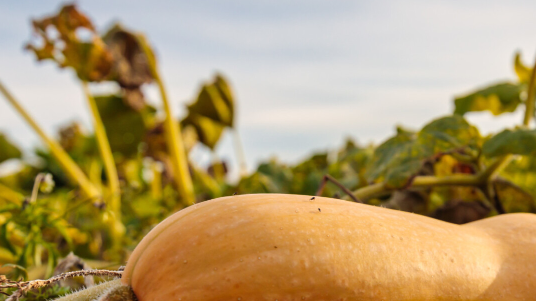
How much distance separates the camera from the surface at (448, 148), in centimeters? Tell me briefly.
Answer: 54.9 cm, roughly.
What is the depth value of the upright plant stalk seen at (172, 133), in centimeters? Tell me briefly.
Answer: Depth: 77.3 cm.
what is distance of the surface at (137, 73) to the camera
Report lengths in centimeters. Tell me briefly.
Answer: Depth: 82.8 cm.
